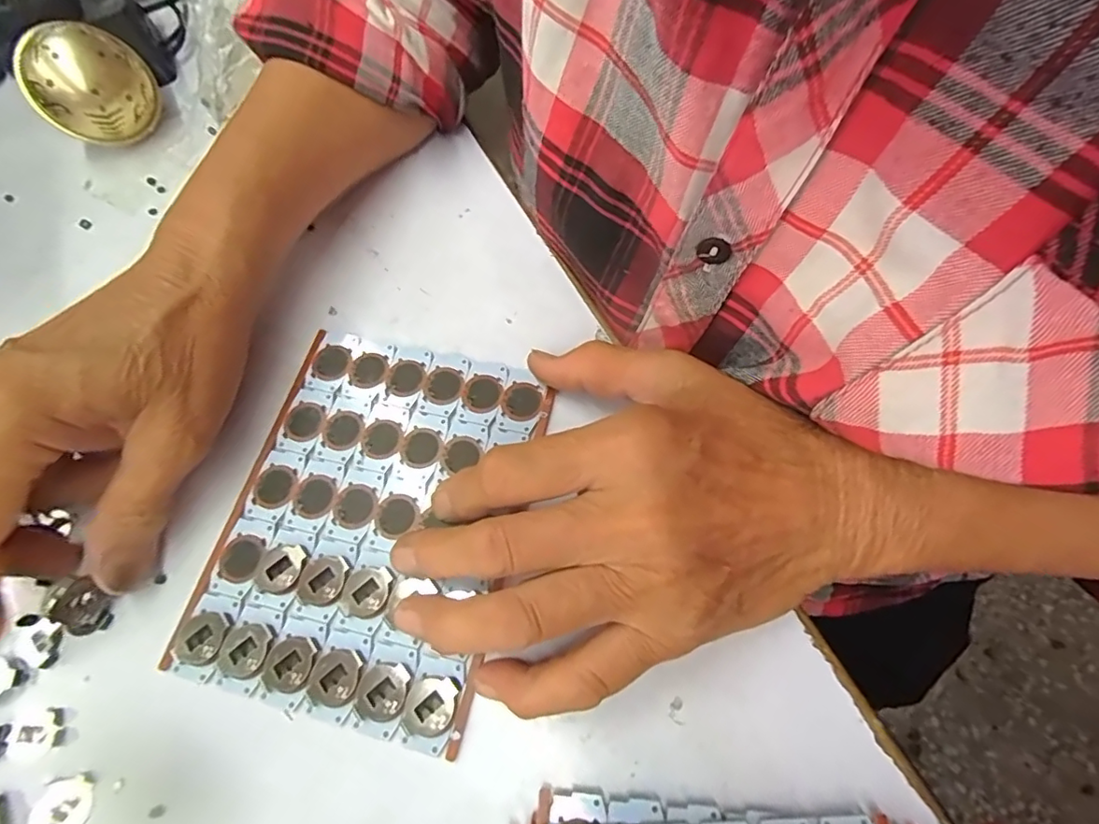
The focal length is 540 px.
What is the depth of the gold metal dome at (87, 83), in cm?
30.5
